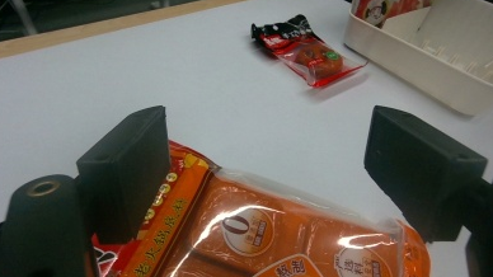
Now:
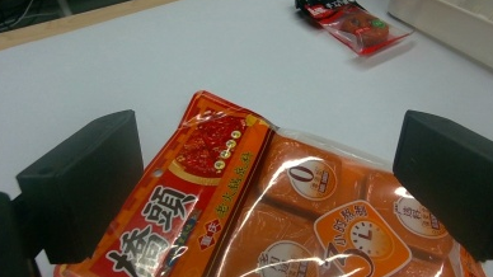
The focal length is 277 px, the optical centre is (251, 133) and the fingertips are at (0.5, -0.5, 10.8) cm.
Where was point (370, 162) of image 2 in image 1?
[315, 205]
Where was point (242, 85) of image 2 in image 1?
[186, 120]
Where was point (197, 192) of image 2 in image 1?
[117, 249]
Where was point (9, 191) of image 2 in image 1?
out of view
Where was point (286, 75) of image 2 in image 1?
[235, 108]
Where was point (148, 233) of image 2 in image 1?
out of view
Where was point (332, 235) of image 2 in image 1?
out of view
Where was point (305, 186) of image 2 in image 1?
[239, 239]
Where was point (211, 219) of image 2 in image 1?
out of view
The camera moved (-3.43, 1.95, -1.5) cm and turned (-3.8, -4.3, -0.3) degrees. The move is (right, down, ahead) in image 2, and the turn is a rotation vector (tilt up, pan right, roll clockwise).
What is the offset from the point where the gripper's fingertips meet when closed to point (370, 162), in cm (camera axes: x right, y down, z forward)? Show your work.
Same point in image 1: (315, 205)
Lens distortion: small
Without the rotation = (315, 205) rotated by (3.8, 4.3, 0.3) degrees = (336, 187)
Shift in x = 336 - 370 = -34 px
Pixels from centre = 336 - 251 = 85 px
Depth = (focal length × move right - pixels from centre × move ahead) / shift = (277 × (-3.43) - 85 × (-1.5)) / (-34) = (-950.11 - (-127.5)) / (-34) = -822.61 / (-34) = 24.2 cm
Right of the camera = (x - centre x) × depth / focal length = (370 - 251) × 24.2 / 277 = 10.4 cm
Down from the camera = (y - centre y) × depth / focal length = (162 - 133) × 24.2 / 277 = 2.5 cm
Offset = (right, down, depth) - fingertips = (10.4, 2.5, 24.2) - (0.5, -0.5, 10.8) = (9.9, 3.0, 13.4) cm
Between the fingers? no
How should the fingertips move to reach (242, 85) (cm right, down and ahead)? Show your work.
Same point in image 1: (186, 120)
Lens distortion: small
Without the rotation = (186, 120) rotated by (3.8, 4.3, 0.3) degrees = (207, 102)
Shift in x = 207 - 242 = -35 px
Pixels from centre = 207 - 251 = -44 px
Depth = (focal length × move right - pixels from centre × move ahead) / shift = (277 × (-3.43) - (-44) × (-1.5)) / (-35) = (-950.11 - 66) / (-35) = -1016.11 / (-35) = 29.0 cm
Right of the camera = (x - centre x) × depth / focal length = (242 - 251) × 29.0 / 277 = -0.9 cm
Down from the camera = (y - centre y) × depth / focal length = (85 - 133) × 29.0 / 277 = -5.0 cm
Offset = (right, down, depth) - fingertips = (-0.9, -5.0, 29.0) - (0.5, -0.5, 10.8) = (-1.4, -4.5, 18.2) cm
Between the fingers? no
